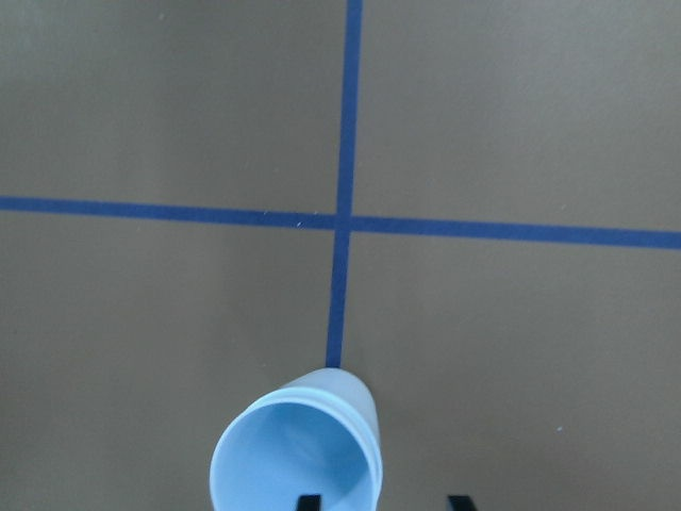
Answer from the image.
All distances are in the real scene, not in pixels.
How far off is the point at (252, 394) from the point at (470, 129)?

Roughly 8.6 inches

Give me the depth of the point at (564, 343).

Roughly 11.5 inches

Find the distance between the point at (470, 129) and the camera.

Roughly 11.8 inches

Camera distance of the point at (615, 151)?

Roughly 11.2 inches

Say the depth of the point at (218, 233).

Roughly 12.9 inches

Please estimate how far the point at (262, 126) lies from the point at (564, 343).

Roughly 9.1 inches

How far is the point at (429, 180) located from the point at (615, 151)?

Roughly 4.2 inches

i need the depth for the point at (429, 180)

Roughly 11.9 inches

